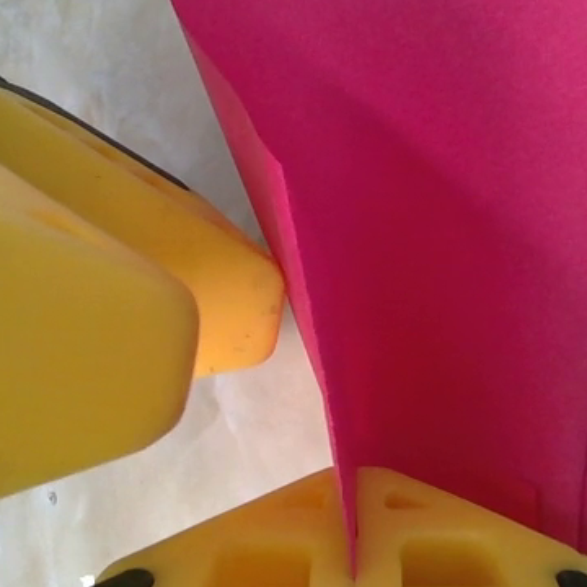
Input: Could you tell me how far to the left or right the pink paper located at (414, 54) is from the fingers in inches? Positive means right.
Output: 0.4
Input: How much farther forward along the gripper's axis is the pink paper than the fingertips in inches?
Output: 1.6
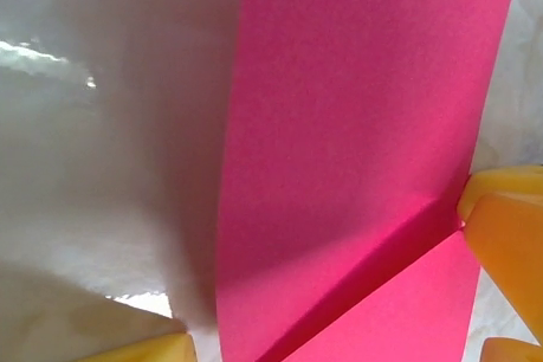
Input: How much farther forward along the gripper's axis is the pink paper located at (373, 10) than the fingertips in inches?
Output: 1.2
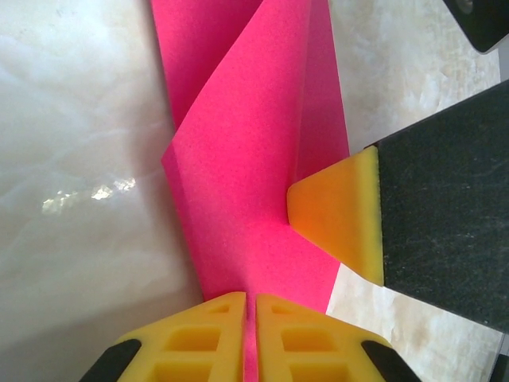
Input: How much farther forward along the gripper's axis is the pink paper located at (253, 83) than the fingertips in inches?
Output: 1.9
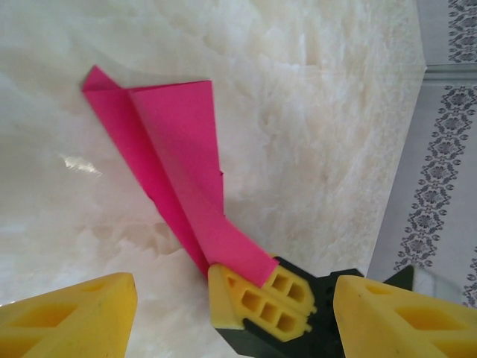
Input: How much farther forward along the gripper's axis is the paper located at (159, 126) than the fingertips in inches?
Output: 3.2
